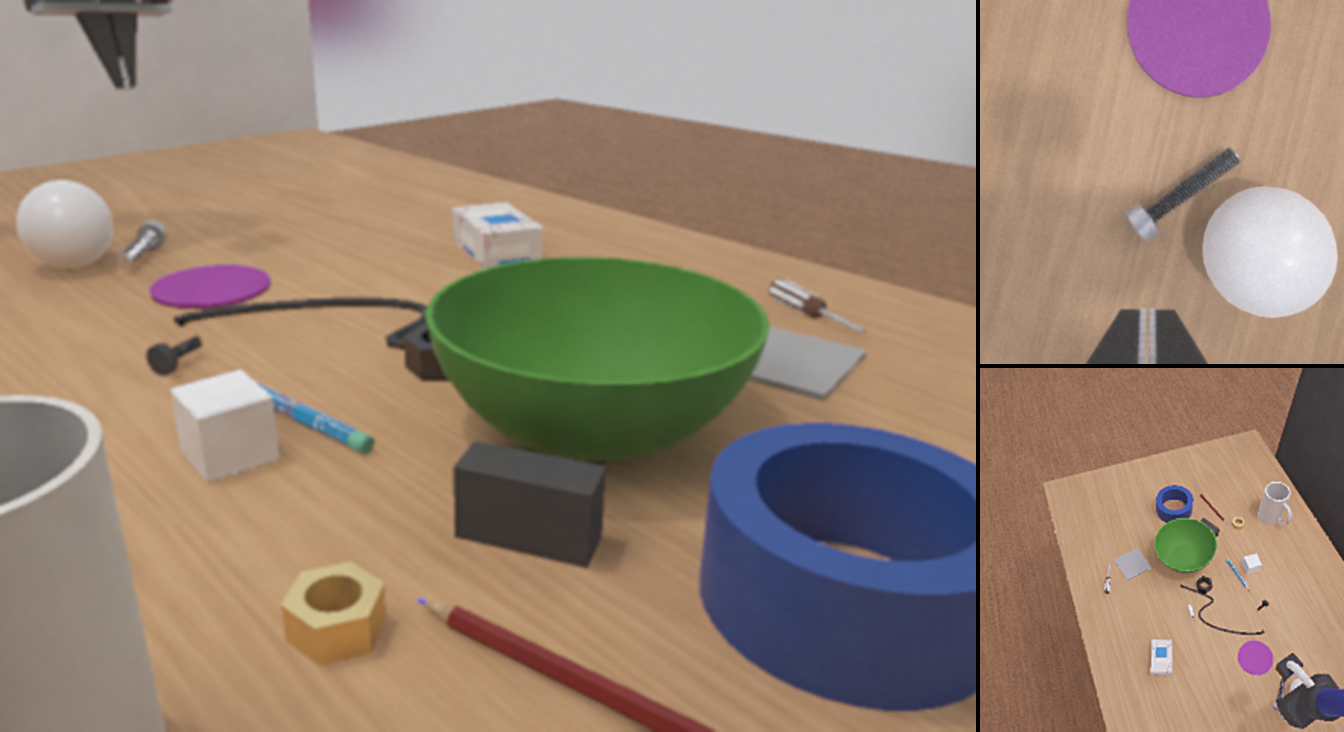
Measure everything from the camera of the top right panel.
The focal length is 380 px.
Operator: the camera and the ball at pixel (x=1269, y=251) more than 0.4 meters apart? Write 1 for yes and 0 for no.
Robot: 0
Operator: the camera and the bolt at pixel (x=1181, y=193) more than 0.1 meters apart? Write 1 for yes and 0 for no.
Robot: 1
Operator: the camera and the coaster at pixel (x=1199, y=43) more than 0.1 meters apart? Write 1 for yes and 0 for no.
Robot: 1
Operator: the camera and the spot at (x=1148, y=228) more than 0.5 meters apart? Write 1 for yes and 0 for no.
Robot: 0
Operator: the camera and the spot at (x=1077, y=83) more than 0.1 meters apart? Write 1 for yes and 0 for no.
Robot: 1
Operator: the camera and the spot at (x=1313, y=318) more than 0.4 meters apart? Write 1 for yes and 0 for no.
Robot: 0
